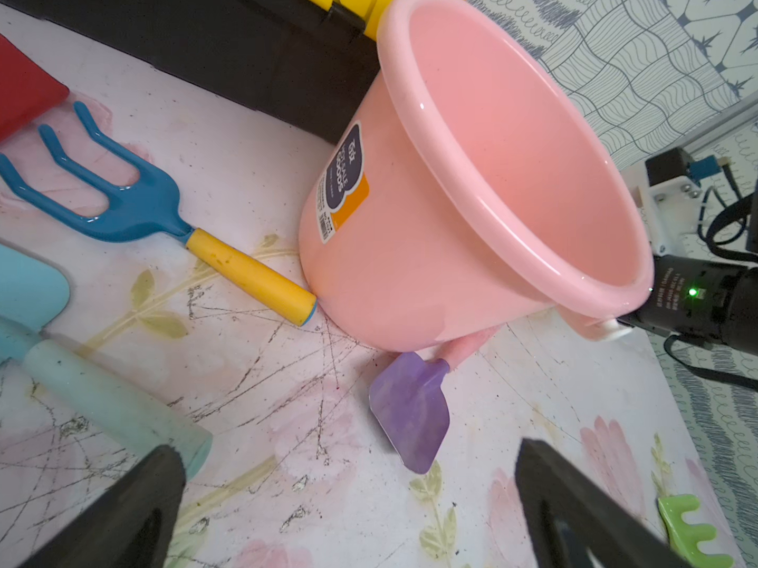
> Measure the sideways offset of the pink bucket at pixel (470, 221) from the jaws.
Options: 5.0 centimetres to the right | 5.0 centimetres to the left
5.0 centimetres to the right
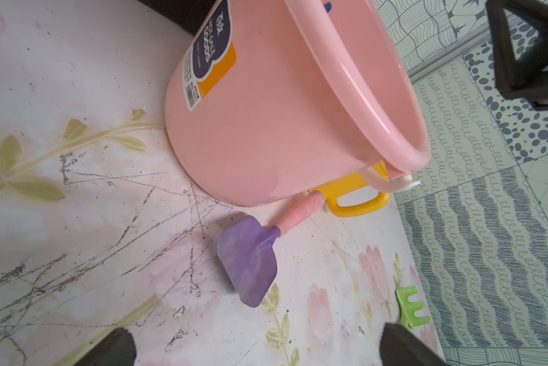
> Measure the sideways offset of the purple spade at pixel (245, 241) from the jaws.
1.3 centimetres to the left
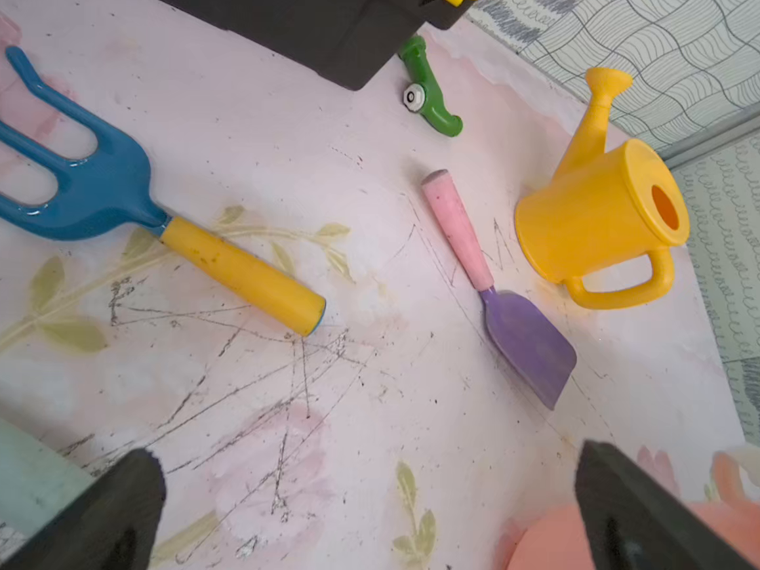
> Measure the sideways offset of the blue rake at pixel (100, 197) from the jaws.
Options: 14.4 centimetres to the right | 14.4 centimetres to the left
14.4 centimetres to the left
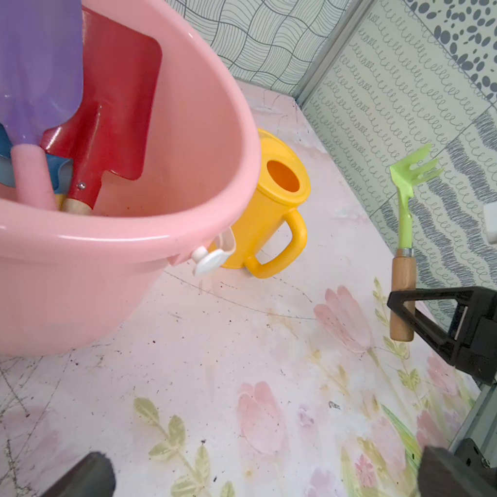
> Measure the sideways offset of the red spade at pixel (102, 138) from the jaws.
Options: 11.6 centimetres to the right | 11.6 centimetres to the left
11.6 centimetres to the left
